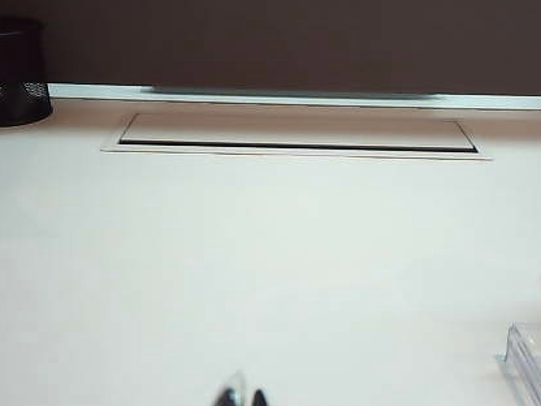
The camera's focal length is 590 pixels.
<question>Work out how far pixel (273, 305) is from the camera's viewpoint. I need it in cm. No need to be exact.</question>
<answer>I'd say 38 cm.</answer>
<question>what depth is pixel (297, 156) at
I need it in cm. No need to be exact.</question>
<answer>Somewhere near 59 cm.</answer>
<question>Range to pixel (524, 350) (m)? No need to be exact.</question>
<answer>I'd estimate 0.34 m.</answer>
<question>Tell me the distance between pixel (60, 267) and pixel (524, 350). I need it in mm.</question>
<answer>304 mm</answer>
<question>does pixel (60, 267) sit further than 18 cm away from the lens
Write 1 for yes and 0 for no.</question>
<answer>1</answer>
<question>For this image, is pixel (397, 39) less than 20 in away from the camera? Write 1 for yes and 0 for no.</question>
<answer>0</answer>
